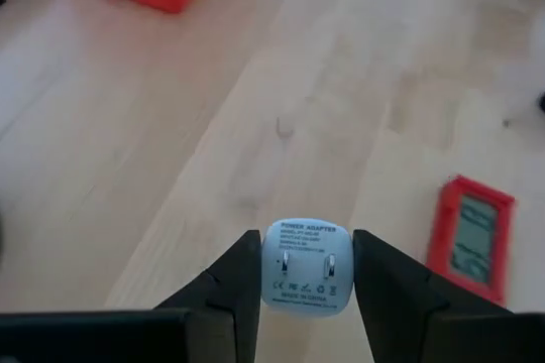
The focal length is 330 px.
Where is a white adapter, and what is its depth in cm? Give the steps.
Position in the image: (307, 265)
Edges: (305, 314), (309, 219)
Apparent size = sqrt((309 - 305)^2 + (314 - 219)^2) = 95 px
Physical size ≈ 2.8 cm
Depth = focal length * physical size / apparent size = 330 * 2.8 / 95 = 9.7 cm
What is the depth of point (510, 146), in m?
0.210
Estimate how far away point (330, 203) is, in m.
0.181
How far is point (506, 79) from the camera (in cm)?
23.5
